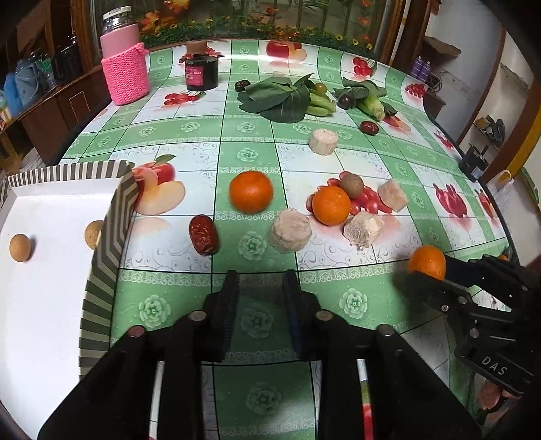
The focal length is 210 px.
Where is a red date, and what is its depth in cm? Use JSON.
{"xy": [203, 234], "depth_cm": 13.2}
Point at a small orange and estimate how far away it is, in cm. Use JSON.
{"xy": [331, 203], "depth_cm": 14.6}
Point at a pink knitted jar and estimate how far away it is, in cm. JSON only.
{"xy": [124, 70], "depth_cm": 21.2}
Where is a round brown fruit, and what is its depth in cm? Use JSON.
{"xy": [352, 183], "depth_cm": 16.4}
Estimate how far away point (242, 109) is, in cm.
25.0
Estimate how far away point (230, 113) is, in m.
0.242
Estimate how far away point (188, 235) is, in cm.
14.6
